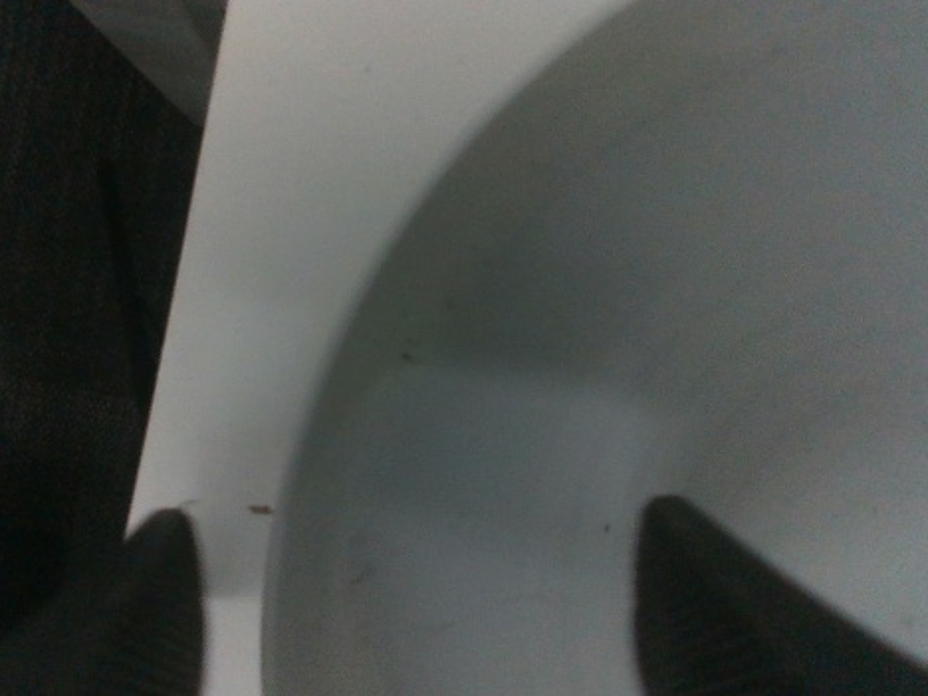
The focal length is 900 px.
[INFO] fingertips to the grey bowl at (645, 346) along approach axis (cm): 3.3
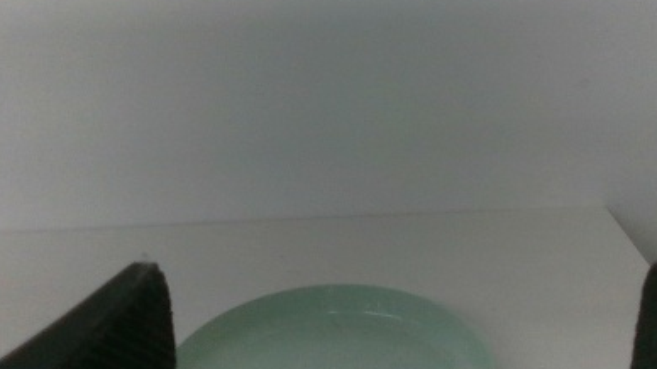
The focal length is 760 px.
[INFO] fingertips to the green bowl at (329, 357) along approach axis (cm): 29.3
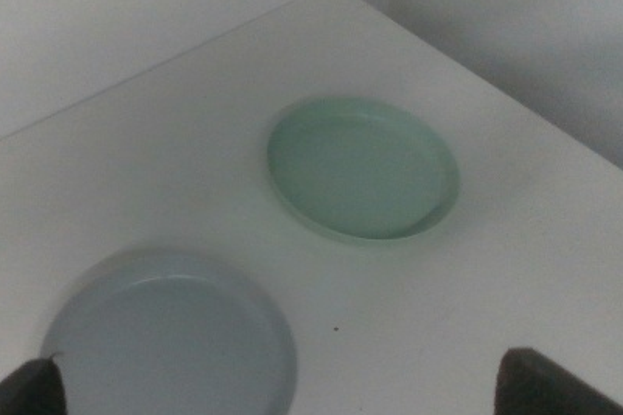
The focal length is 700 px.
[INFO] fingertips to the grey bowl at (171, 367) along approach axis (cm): 35.1
